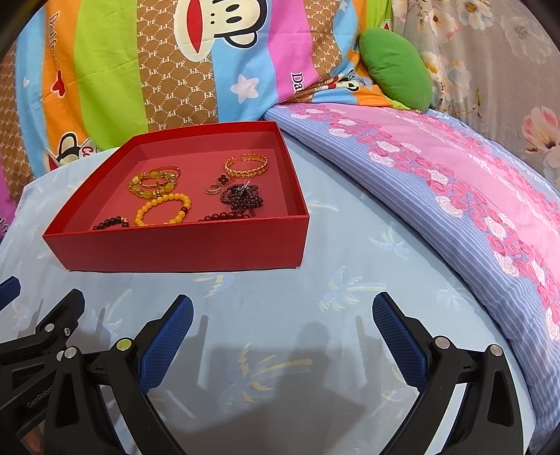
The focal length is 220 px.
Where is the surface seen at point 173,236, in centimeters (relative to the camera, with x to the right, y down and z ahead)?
(-6.9, 0.5, 13.3)

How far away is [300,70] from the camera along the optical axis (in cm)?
42.2

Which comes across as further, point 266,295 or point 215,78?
point 215,78

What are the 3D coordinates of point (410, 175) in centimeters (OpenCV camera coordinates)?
(15.8, -6.4, 23.1)

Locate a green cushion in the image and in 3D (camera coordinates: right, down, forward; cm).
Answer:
(394,69), at (36.7, -52.2, 52.0)

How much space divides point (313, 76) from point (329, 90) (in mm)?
67

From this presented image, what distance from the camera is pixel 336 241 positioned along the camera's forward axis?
194mm

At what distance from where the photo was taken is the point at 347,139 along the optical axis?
0.296 metres

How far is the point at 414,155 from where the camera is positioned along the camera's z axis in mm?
283

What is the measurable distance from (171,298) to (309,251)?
0.116 metres

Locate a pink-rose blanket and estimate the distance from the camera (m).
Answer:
(462, 180), 0.243 m

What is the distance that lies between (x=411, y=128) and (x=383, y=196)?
1.025 ft

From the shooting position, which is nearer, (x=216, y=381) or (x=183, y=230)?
(x=216, y=381)

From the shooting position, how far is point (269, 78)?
0.391 m

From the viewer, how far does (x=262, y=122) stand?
0.312 metres

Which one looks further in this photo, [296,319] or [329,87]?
[329,87]

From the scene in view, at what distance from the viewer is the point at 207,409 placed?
9.0cm

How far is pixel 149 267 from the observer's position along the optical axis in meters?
0.153

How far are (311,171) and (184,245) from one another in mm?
203
